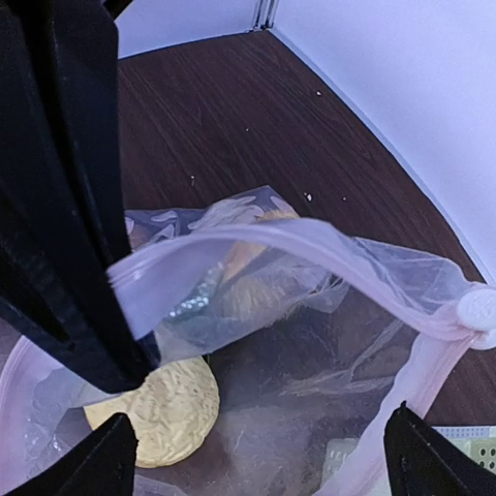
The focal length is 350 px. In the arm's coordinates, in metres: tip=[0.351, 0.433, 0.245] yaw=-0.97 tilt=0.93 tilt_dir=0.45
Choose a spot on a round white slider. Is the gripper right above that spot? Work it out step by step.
Round white slider: pixel (486, 307)
Spot straight below the gripper: (212, 426)
Error right in the picture ≈ 0.055 m
Error up in the picture ≈ 0.027 m
Picture right, in the arm's axes = (cos(yaw), sin(yaw)) = (cos(-0.97), sin(-0.97)) = (0.565, -0.825)
Picture up, in the arm's axes = (-sin(yaw), cos(yaw)) = (0.825, 0.565)
Move = error right × picture right + error up × picture up = 0.055 × (0.565, -0.825) + 0.027 × (0.825, 0.565) = (0.053, -0.030) m
New position = tip + move = (0.351, 0.433) + (0.053, -0.030) = (0.404, 0.403) m
Length of the move = √(0.053² + (-0.030)²) = 0.061 m
Lined up (within 0.02 m)? 0.061 ≥ 0.02, so no
